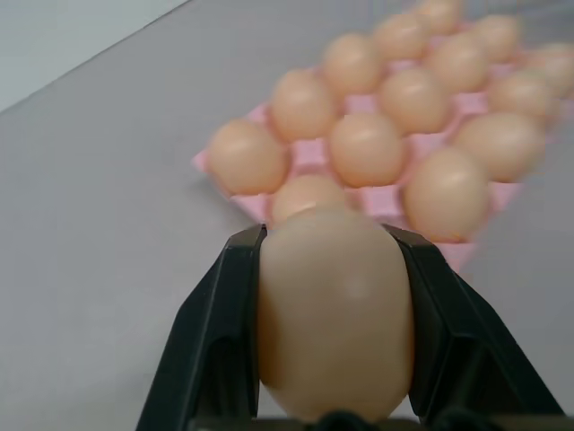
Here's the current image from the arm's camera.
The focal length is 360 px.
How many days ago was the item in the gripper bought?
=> The photo can't show when it was bought.
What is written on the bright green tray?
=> The tray is pink, with no visible writing.
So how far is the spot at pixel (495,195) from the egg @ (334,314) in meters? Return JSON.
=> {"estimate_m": 0.144}
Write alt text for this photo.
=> A dark gripper holds an egg in front of a pink tray of eggs on a grey surface.
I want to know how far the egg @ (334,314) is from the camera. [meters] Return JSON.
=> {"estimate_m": 0.068}
